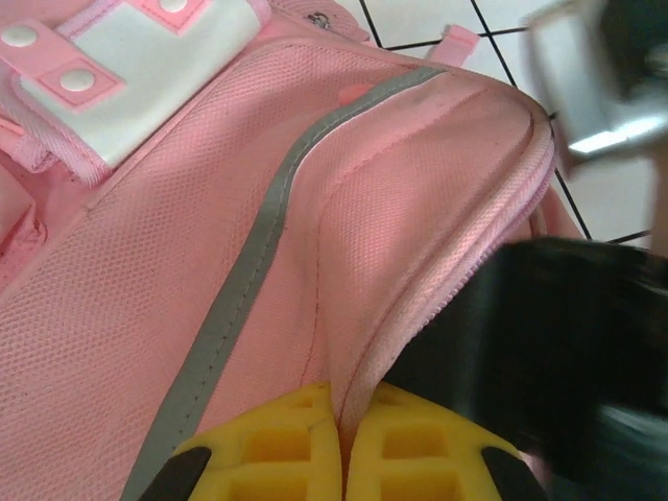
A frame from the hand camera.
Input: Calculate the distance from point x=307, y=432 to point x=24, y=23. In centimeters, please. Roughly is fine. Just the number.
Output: 22
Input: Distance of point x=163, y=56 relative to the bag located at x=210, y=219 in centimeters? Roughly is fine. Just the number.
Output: 9
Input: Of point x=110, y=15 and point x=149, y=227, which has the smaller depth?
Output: point x=149, y=227
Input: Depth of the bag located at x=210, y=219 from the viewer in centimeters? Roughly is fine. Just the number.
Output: 17
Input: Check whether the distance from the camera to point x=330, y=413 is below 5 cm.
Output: No.
